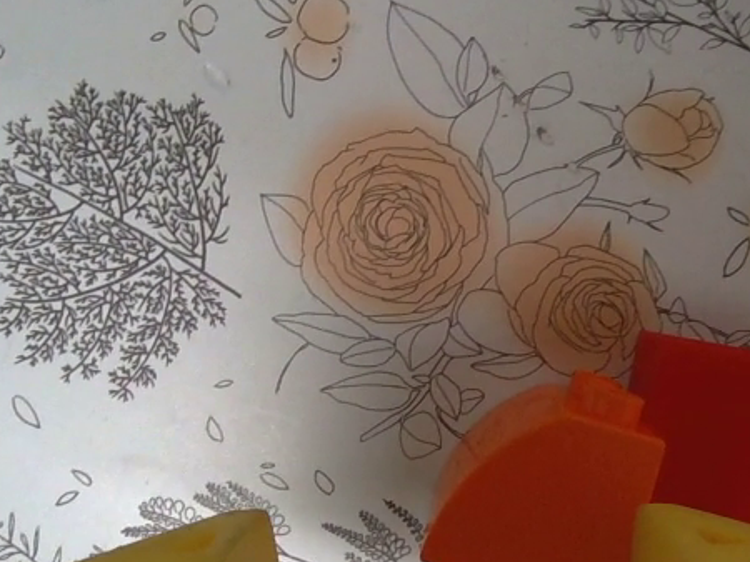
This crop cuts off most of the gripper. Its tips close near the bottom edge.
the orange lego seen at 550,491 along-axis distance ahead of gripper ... 1.0 cm
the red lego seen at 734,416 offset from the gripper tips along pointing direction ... 2.3 cm
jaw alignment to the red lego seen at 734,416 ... Right: 4.9 cm, up: 0.4 cm
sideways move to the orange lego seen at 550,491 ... Right: 1.5 cm
